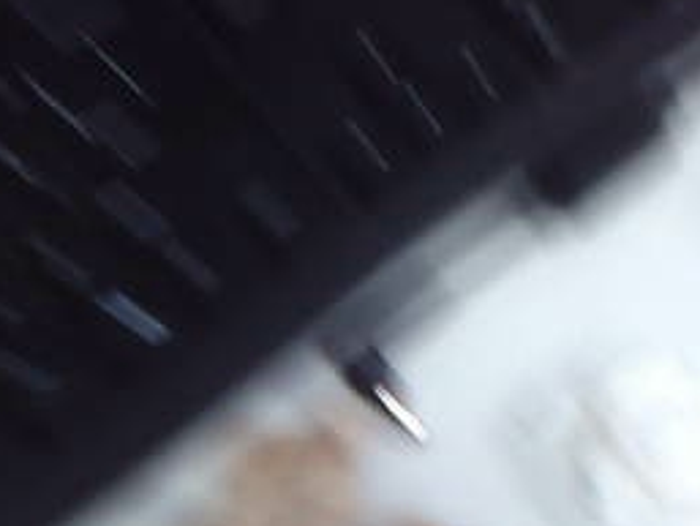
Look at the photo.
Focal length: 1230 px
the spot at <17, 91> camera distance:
32.2 cm
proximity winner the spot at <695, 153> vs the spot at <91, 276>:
the spot at <91, 276>
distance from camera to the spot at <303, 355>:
30.7 cm
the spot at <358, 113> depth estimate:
32.6 cm
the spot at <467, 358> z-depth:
31.7 cm
